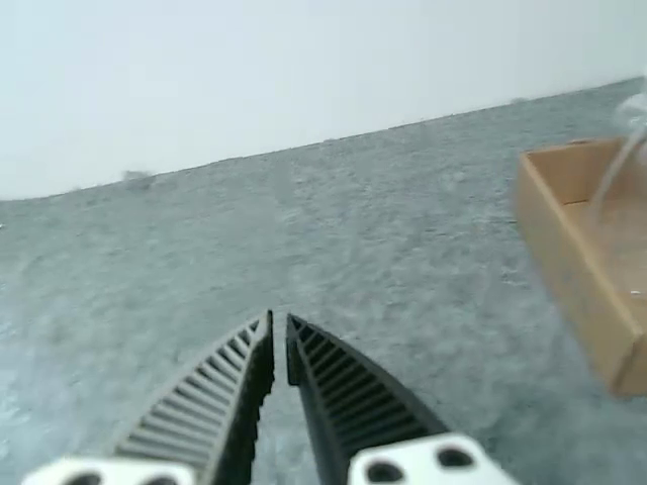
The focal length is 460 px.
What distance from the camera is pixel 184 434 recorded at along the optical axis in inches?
3.23

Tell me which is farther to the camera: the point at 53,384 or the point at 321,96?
the point at 321,96

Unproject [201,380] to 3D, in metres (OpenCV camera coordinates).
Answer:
(-0.025, 0.028, 0.096)

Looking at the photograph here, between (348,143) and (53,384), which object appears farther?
(348,143)

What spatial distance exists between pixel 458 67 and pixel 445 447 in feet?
1.475

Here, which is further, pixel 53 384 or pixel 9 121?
pixel 9 121

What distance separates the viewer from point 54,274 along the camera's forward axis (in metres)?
0.404

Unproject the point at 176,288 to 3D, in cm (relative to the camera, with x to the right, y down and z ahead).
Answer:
(-11.6, 3.4, 36.1)

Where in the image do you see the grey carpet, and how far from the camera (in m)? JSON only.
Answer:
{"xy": [354, 232], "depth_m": 0.372}

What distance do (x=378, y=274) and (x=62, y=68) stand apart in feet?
1.165

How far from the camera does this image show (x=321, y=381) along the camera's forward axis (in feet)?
0.324

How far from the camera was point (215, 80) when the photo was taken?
446mm

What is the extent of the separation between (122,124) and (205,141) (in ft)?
0.272

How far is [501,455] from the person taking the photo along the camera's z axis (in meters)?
0.227

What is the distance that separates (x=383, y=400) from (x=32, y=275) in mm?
418

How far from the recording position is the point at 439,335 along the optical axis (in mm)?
285

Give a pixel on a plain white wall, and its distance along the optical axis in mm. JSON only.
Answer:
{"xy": [304, 71], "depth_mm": 446}

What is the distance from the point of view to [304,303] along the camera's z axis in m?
0.323

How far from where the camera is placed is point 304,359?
0.107 meters
